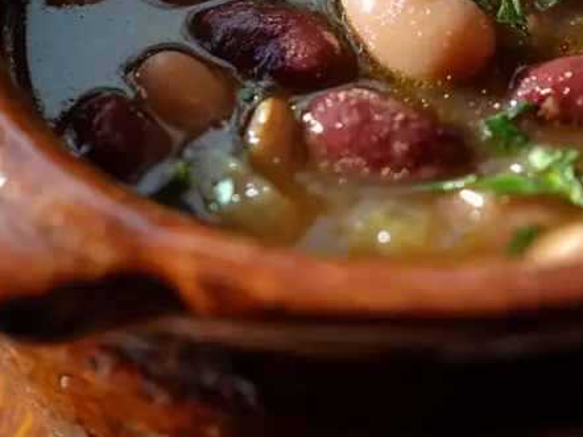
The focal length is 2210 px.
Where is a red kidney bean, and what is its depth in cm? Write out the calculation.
Pixel: (380, 136)
Endpoints: (302, 119), (468, 157)
Size in pixels = √((468 − 302)² + (157 − 119)²) = 170 px
Actual size ≈ 1.8 cm
Distance = focal length × actual size ÷ size in pixels = 2210 × 1.8 ÷ 170 = 23.4 cm
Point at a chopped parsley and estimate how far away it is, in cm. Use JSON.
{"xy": [534, 177], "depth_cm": 22.9}
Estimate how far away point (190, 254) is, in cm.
19.5
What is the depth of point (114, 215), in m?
0.199
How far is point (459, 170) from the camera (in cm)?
23.1
